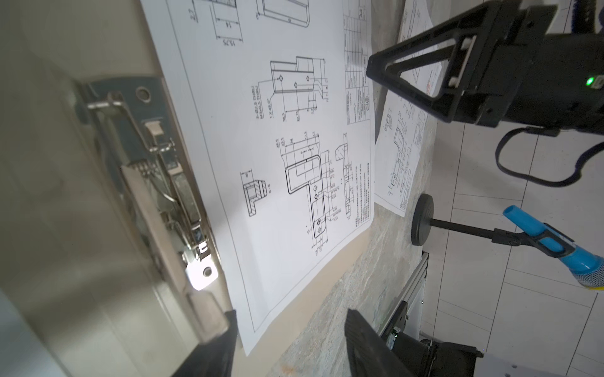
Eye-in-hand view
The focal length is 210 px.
Query: What distance is the spot at (57,88) from the camera at? Report lengths in cm. A rough figure will do.
Result: about 7 centimeters
Query: depth of the spot at (352,321)
Report lengths in cm. A rough figure will do.
Result: about 9 centimeters
Query: Is the spot at (440,221) located more distant from the camera compared to the spot at (393,180)? Answer yes or no.
Result: yes
Query: How do the spot at (101,92) and the spot at (325,284) compare, which is closer to the camera?
Result: the spot at (101,92)
Query: Please report the distance between the lens and the spot at (260,363). Report lengths in cm. A rough figure will do.
Result: about 17 centimeters
